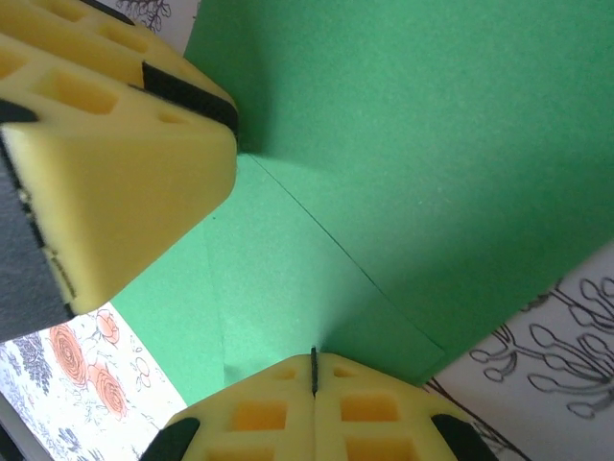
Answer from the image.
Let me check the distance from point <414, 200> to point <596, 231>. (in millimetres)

29 mm

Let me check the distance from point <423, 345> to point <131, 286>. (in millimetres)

110 mm

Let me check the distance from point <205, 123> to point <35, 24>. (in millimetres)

36 mm

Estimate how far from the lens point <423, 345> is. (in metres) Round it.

0.08 m

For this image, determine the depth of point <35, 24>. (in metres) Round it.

0.07 m

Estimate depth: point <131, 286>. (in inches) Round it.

6 in

